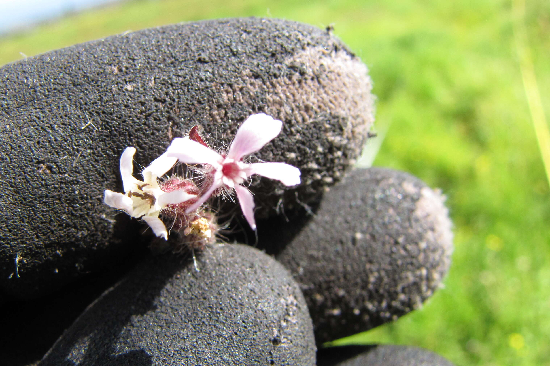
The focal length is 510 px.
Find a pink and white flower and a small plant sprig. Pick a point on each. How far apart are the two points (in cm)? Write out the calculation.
Pink and white flower: at (235, 162), depth ≈ 5.1 cm
Small plant sprig: at (211, 184), depth ≈ 5.4 cm
Offset across the image ≈ 0.3 cm
Depth offset = 5.4 - 5.1 = 0.3 cm
Straight-line distance = √(offset across the image² + depth offset²) = √(0.3² + 0.3²) = 0.4 cm
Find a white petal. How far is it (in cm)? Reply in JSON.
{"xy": [193, 153], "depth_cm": 4.9}
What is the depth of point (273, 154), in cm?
6.3
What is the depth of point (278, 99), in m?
0.062
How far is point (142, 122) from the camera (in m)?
0.060
